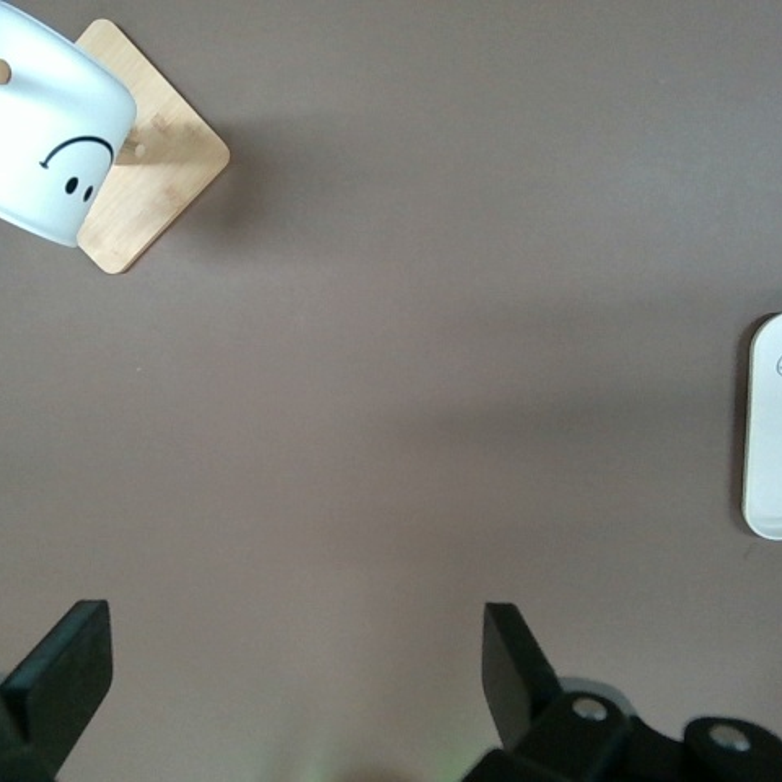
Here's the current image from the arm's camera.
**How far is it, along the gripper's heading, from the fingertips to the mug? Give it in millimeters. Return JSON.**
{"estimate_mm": 145}

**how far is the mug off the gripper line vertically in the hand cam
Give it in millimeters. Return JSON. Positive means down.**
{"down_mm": -168}

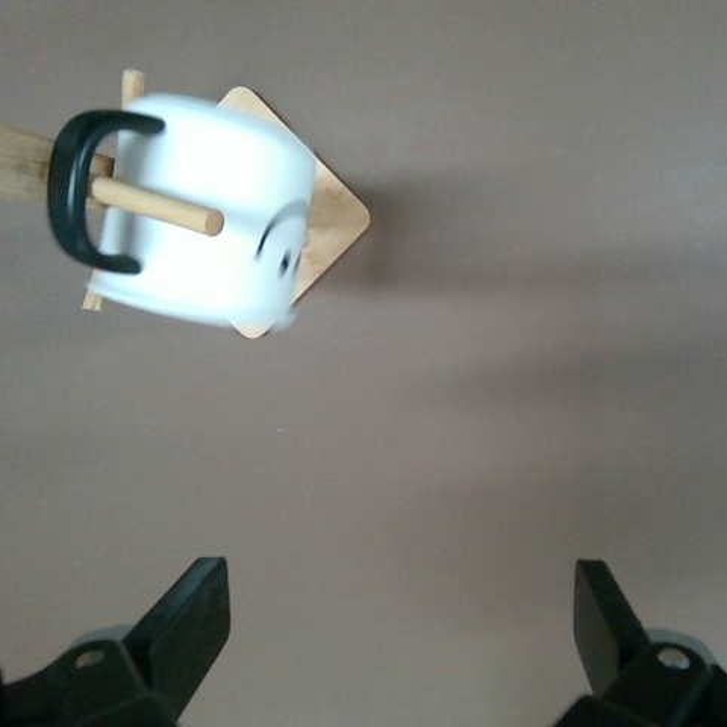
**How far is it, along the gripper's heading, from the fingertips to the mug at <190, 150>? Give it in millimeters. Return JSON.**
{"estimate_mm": 80}

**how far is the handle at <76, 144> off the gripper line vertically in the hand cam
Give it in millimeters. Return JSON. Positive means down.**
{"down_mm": -140}

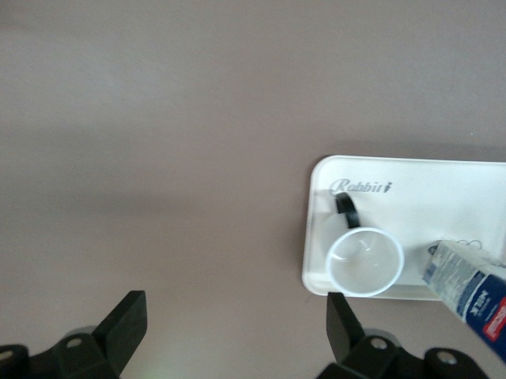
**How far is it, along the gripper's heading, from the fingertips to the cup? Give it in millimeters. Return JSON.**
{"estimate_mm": 287}

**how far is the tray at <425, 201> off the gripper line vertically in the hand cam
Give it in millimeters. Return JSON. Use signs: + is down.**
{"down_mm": -25}

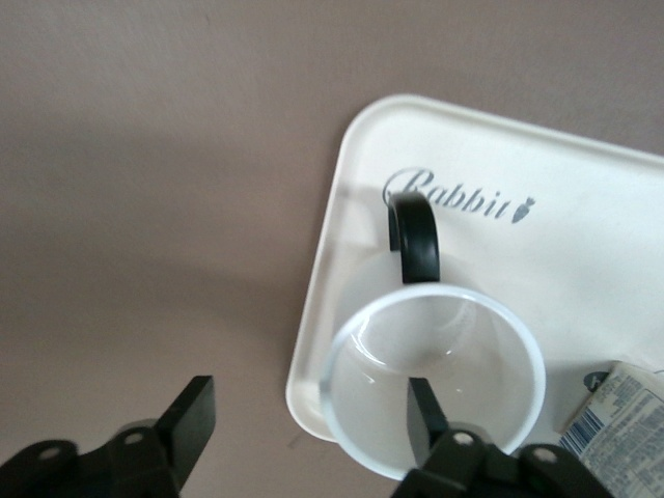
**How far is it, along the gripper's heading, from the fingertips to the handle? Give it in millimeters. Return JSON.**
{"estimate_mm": 7}

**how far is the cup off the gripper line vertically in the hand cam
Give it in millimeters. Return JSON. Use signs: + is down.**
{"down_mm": -9}

